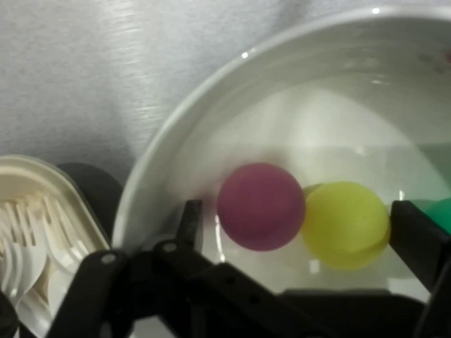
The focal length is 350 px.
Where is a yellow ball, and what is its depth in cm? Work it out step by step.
Pixel: (346, 223)
Edge pixels: (339, 268), (353, 182)
Size in the image = √((353 − 339)² + (268 − 182)²) = 87 px
Physical size ≈ 3.8 cm
Distance from the camera = focal length × physical size / size in the image = 350 × 3.8 / 87 = 15.3 cm
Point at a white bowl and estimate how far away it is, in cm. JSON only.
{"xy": [355, 102], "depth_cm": 16.2}
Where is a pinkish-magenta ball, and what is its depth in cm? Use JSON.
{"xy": [261, 201], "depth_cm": 15.3}
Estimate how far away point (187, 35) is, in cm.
16.7
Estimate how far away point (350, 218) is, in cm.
14.9
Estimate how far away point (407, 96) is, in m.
0.152
